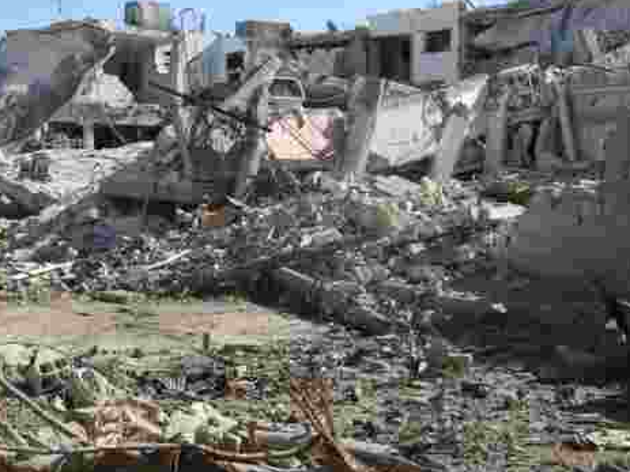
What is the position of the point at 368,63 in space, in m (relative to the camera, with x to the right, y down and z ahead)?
(2.19, -7.13, 41.46)

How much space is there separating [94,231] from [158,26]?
2483 centimetres

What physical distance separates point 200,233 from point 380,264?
439 centimetres

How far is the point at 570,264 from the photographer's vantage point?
1185cm

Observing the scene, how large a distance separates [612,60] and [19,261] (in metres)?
15.8

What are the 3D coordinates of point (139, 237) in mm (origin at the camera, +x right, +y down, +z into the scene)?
(-2882, 16, 16735)

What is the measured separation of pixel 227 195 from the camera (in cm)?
1794

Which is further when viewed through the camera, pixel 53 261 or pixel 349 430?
pixel 53 261

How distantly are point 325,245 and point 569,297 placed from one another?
3601 millimetres

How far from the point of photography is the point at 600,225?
1176 centimetres

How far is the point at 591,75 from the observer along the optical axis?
2049 cm

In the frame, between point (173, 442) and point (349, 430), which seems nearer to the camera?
point (173, 442)

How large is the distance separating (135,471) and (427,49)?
1405 inches

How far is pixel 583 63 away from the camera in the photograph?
26176mm

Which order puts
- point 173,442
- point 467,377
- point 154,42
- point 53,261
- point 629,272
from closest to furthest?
point 173,442
point 467,377
point 629,272
point 53,261
point 154,42

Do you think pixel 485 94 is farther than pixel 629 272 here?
Yes

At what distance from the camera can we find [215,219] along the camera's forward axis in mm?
16838

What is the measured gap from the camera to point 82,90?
3158 centimetres

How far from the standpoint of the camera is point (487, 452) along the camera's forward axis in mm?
6204

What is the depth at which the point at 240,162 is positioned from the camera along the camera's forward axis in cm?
1814

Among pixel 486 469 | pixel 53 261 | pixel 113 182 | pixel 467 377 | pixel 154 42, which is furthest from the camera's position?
pixel 154 42

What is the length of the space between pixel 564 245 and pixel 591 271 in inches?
16.9

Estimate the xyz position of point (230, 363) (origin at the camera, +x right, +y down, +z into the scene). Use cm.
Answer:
(-75, 114, 917)
